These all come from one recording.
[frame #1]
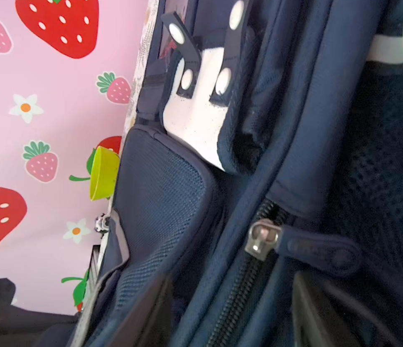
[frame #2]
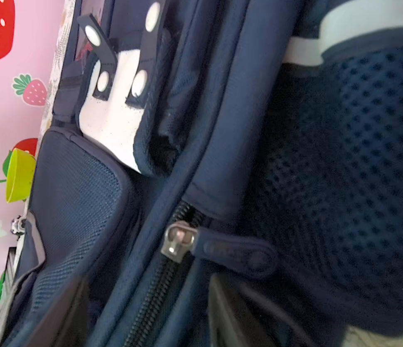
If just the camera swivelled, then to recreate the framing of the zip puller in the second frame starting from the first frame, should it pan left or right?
right

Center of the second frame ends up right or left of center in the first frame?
right

